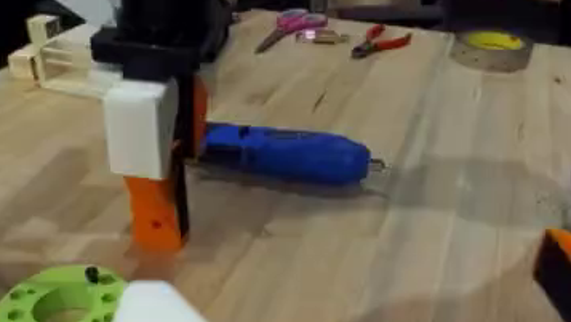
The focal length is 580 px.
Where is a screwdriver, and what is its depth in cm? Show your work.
Position in the image: (293, 156)
Edge pixels: (290, 179), (295, 130)
Span in the image = √((295 - 290)² + (179 - 130)²) = 49 px
True span ≈ 4.5 cm
Distance = focal length × true span / span in the image = 580 × 4.5 / 49 = 53.3 cm
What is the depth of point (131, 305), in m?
0.15
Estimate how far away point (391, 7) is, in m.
1.31
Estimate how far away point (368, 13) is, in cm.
128.8
